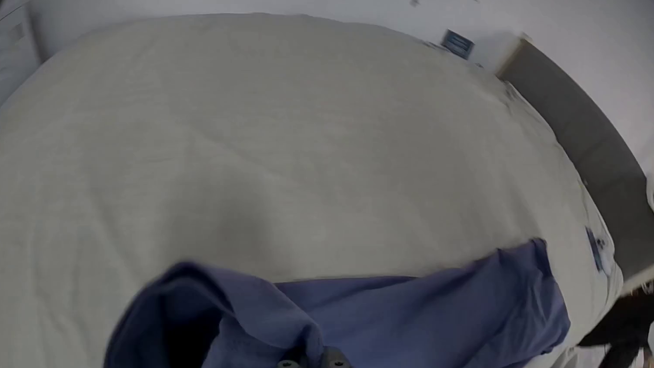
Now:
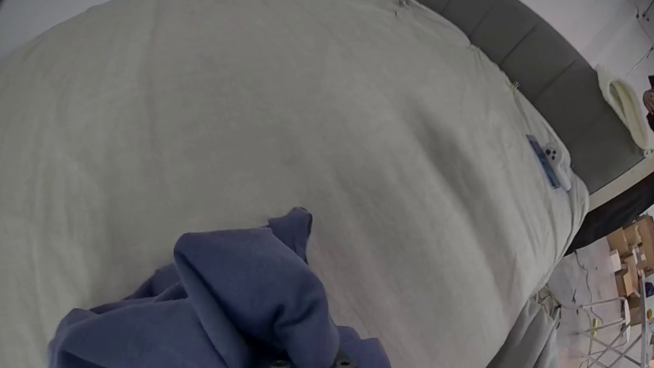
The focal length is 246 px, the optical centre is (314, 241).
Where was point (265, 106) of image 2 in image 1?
[457, 178]
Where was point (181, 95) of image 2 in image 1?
[409, 149]
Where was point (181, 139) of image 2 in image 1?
[419, 183]
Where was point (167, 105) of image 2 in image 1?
[403, 153]
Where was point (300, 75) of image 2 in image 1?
[468, 160]
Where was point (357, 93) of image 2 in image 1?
[496, 181]
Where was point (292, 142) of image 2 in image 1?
[473, 207]
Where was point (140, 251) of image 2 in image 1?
[408, 245]
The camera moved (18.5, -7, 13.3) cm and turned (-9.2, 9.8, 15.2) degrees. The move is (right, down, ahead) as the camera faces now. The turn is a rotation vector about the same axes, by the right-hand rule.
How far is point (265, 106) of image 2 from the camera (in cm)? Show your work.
Same point in image 1: (457, 178)
Lens distortion: too large to triangulate
Depth ≈ 23.4 cm
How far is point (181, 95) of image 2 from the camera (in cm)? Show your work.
Same point in image 1: (409, 149)
Lens distortion: too large to triangulate
Depth ≈ 21.2 cm
